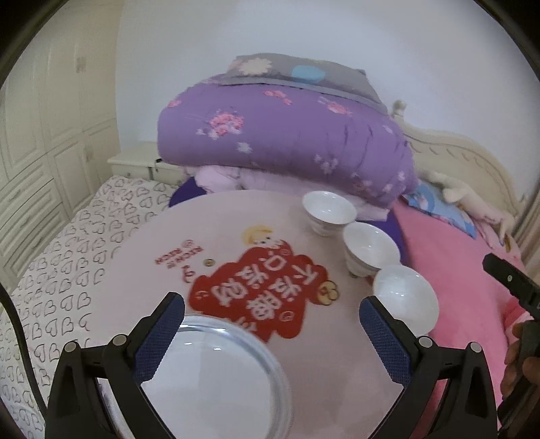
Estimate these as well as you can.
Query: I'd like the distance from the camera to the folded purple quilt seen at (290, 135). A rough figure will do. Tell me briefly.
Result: Maybe 60 cm.
